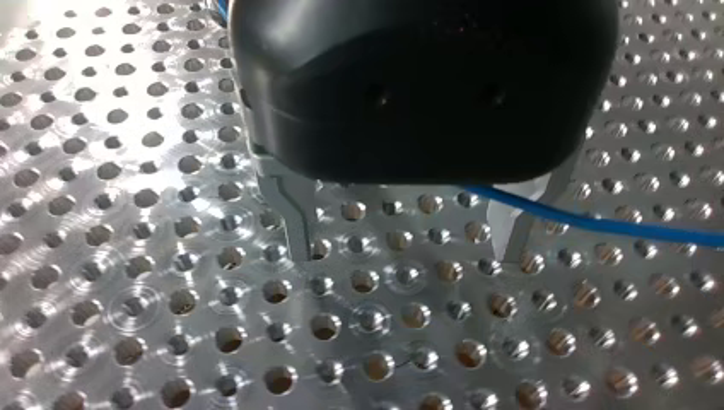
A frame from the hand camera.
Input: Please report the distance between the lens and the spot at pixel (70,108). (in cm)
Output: 20.7 cm from the camera.
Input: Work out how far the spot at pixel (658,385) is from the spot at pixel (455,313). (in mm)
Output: 63 mm or so.
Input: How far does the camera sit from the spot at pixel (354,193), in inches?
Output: About 7.5 in from the camera.
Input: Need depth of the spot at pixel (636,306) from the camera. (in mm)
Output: Approximately 169 mm.
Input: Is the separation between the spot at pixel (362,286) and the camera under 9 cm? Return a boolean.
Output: false
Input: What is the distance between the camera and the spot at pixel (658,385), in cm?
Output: Maybe 15.5 cm.
